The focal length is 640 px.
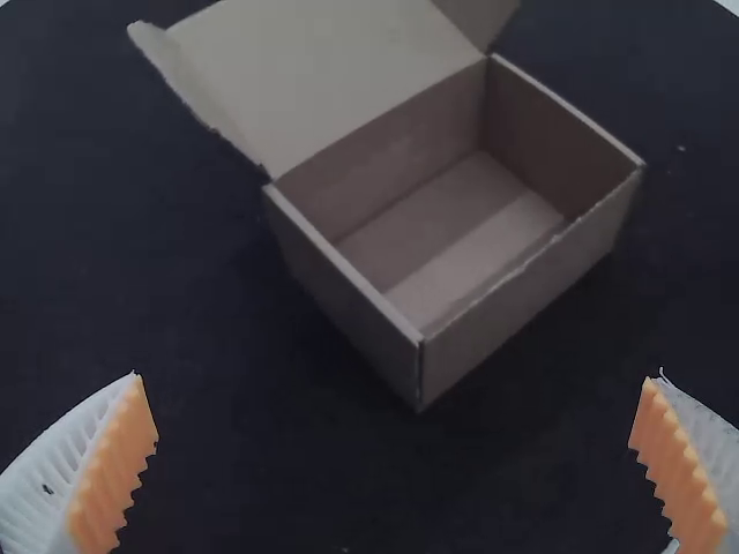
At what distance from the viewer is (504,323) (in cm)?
34.9

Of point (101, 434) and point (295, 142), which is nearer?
point (101, 434)

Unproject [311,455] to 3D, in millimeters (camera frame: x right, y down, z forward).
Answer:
(-49, 94, 346)

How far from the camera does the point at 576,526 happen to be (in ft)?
1.049

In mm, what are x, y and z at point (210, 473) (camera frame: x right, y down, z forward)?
(-108, 107, 340)

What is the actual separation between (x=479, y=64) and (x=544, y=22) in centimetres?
21.6

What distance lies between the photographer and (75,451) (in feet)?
0.338

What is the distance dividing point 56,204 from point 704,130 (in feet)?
1.803

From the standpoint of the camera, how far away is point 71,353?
0.379 meters

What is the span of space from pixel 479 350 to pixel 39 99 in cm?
50.1

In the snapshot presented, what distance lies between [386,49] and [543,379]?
22.2cm

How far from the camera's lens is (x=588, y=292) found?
39.6cm

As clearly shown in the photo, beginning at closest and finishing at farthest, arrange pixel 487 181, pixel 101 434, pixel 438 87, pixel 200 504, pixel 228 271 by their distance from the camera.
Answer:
1. pixel 101 434
2. pixel 200 504
3. pixel 438 87
4. pixel 228 271
5. pixel 487 181

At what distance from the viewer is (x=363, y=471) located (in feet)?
1.118

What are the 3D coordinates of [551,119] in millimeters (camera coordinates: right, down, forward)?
(95, -106, 376)

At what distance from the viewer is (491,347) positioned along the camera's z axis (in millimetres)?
368

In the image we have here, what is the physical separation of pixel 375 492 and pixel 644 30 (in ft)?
1.655

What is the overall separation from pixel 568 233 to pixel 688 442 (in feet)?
0.729

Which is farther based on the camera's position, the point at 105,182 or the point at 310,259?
the point at 105,182

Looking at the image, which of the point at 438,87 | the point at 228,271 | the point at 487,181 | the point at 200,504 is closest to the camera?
the point at 200,504

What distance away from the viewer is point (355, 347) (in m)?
0.380

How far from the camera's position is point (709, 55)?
1.751 ft

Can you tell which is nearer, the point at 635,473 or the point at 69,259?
the point at 635,473
